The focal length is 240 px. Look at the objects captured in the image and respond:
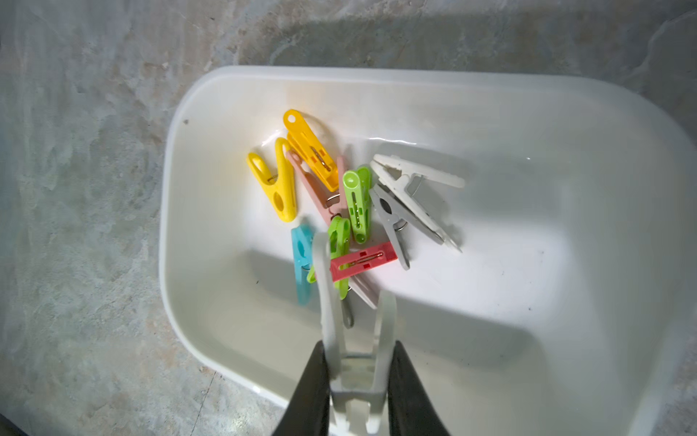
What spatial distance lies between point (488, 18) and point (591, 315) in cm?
16.1

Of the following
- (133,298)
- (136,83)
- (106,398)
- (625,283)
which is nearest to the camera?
(625,283)

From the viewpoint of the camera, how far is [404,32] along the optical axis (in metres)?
0.163

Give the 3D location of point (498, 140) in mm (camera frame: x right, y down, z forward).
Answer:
(82, -39, 138)

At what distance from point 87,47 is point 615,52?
0.449 metres

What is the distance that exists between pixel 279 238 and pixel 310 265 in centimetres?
3.6

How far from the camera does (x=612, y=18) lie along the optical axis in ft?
0.430

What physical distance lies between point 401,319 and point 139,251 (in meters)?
0.271

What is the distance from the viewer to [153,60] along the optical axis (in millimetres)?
232

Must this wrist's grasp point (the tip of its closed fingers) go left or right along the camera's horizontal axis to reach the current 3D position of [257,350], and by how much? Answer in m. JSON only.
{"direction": "left", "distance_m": 0.062}

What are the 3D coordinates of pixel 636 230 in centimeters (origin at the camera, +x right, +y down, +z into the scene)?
(11.0, 0.5, 9.5)

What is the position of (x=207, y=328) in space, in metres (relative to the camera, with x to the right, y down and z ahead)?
(-0.096, 0.069, 0.160)

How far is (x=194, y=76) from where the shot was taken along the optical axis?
0.218 m

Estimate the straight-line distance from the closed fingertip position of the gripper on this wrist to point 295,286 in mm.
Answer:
110

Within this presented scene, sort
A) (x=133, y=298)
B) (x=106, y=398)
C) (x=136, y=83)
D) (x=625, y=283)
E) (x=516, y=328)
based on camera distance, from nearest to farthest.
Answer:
(x=625, y=283)
(x=516, y=328)
(x=136, y=83)
(x=133, y=298)
(x=106, y=398)

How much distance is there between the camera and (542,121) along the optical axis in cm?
10.7

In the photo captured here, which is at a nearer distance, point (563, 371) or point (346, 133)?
point (563, 371)

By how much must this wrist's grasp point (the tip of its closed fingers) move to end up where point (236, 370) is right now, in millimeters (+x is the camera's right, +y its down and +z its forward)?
(-68, 32, 44)

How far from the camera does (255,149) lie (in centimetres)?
19.6

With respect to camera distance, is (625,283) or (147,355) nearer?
(625,283)

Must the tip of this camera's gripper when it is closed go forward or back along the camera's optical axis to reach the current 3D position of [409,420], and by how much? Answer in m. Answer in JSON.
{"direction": "back", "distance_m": 0.035}

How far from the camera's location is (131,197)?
252 mm

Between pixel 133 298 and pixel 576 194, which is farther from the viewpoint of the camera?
pixel 133 298

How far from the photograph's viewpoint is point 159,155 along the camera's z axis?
0.777 feet

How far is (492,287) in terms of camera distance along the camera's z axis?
0.504 feet

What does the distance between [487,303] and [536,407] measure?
0.051m

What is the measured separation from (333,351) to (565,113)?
12.1 centimetres
